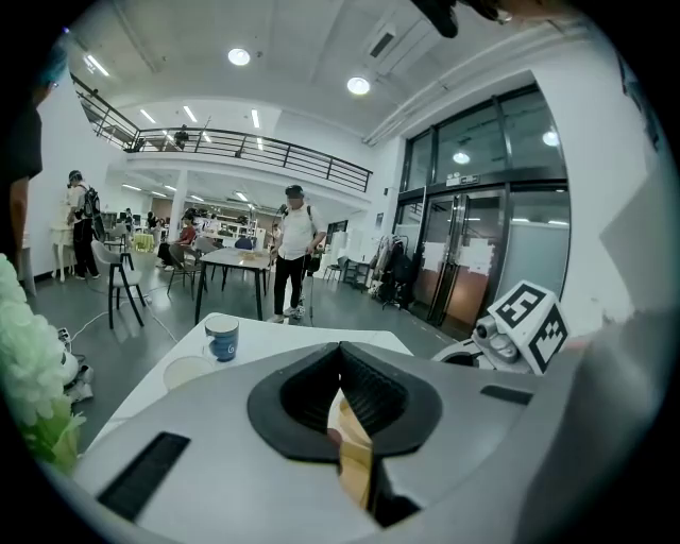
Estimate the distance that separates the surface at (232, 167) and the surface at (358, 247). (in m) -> 3.81
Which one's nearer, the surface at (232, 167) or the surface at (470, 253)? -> surface at (470, 253)
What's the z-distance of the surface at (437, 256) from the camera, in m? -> 2.62
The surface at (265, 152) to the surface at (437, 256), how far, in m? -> 4.51
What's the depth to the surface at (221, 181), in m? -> 3.24
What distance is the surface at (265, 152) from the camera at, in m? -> 3.30
